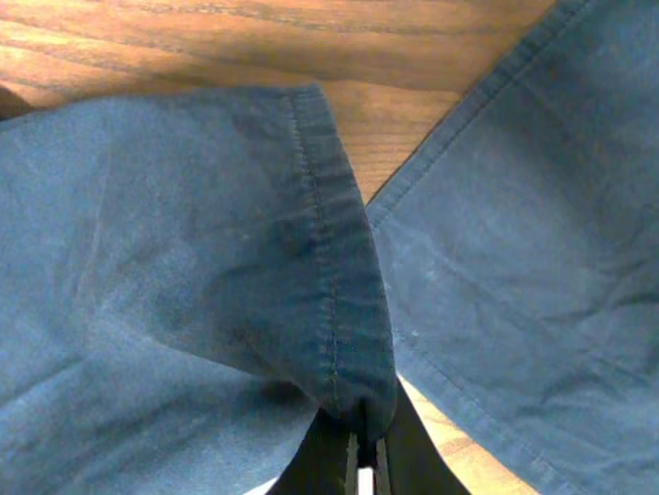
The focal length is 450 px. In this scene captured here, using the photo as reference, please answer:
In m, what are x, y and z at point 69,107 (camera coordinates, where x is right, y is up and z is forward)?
(-0.132, 0.071, 0.236)

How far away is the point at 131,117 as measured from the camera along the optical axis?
23.5cm

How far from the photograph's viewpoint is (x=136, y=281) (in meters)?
0.238

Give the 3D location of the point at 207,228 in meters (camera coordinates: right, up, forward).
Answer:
(-0.062, 0.010, 0.235)

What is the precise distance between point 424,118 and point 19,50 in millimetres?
209

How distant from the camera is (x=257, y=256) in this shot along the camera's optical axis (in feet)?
0.755

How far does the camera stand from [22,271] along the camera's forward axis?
0.243 meters

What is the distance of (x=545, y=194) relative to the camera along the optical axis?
0.781 ft

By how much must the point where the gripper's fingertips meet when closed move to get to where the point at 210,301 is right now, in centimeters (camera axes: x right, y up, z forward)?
(-6.7, 0.7, 13.8)

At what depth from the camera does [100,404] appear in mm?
245

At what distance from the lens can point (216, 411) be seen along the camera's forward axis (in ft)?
0.771

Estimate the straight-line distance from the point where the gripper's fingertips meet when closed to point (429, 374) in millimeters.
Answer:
164

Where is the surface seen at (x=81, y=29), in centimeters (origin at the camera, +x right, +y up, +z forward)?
(-12.5, 11.0, 23.4)

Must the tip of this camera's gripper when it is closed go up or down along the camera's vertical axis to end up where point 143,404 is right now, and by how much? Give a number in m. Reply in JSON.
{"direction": "down", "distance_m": 0.049}

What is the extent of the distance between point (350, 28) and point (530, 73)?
0.330 ft

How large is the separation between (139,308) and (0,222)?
83 mm

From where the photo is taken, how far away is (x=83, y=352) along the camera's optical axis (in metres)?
0.245

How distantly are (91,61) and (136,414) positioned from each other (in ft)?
0.605

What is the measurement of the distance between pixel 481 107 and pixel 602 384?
0.170m

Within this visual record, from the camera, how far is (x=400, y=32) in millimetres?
234

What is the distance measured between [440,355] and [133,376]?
165 millimetres

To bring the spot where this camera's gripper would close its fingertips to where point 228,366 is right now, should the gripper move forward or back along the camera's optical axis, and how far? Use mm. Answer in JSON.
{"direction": "forward", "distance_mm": 139}
